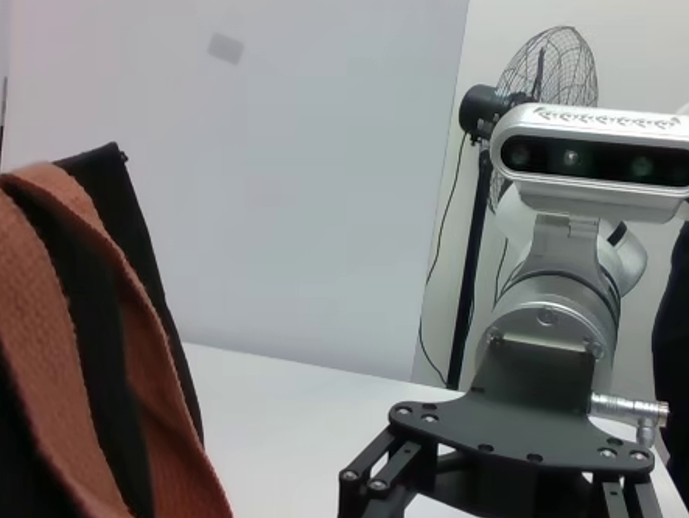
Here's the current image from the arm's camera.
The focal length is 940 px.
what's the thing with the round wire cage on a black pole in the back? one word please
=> fan
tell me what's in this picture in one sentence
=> a silver and black robot arm with a camera bar on it stands by a white surface, with a black and rust-brown fabric item on the left and a fan behind.
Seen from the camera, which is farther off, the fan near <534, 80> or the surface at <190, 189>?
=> The farther one is the fan near <534, 80>.
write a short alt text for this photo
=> a robot arm with a mounted camera beside a white surface, with dark and rusty-brown fabric at the left.
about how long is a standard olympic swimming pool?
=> an olympic swimming pool is 50 meters long.
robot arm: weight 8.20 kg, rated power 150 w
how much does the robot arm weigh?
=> the robot arm weighs 8.20 kg.
